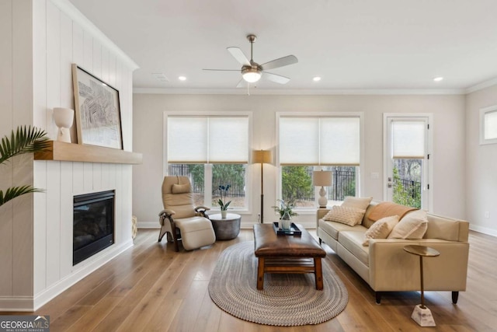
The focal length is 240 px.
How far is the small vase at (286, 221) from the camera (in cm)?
312.3
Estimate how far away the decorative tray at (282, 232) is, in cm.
303.2
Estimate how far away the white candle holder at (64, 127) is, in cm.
237.5
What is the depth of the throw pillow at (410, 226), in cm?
239.1
